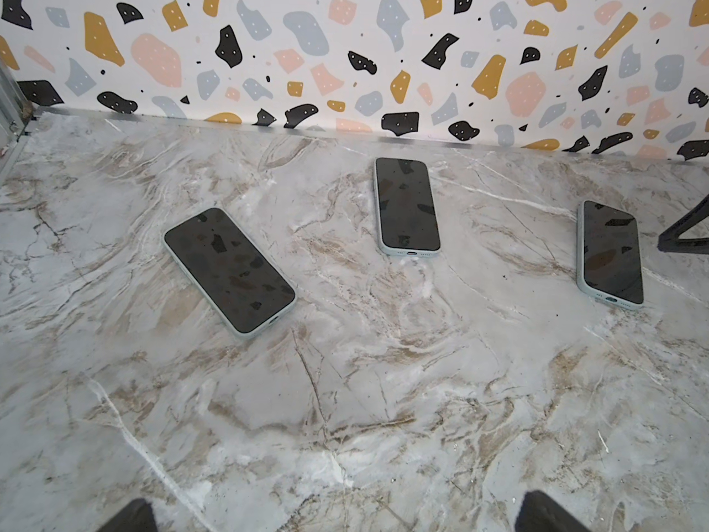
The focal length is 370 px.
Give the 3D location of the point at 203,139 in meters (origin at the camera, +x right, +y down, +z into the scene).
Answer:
(-0.201, -0.153, 0.500)

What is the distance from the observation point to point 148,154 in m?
0.469

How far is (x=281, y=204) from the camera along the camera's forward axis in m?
0.455

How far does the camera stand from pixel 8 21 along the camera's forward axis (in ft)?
1.443

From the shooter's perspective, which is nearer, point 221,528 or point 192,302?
point 221,528

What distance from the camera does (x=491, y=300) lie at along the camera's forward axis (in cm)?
42.1

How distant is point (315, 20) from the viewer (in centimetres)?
47.8

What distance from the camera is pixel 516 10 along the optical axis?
0.496m

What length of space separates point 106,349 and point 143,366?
0.125ft

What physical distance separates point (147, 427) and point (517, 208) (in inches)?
19.25

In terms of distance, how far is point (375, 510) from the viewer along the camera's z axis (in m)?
0.279

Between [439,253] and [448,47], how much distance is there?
0.845ft

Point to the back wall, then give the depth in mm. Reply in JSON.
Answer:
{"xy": [386, 45], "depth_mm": 508}

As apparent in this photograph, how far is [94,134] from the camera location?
1.556 feet

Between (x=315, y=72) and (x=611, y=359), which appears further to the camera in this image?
(x=315, y=72)

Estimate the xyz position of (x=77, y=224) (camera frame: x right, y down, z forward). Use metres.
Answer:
(-0.298, -0.040, 0.392)

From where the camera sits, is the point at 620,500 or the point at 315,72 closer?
the point at 620,500

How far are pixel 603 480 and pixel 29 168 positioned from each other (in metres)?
0.668
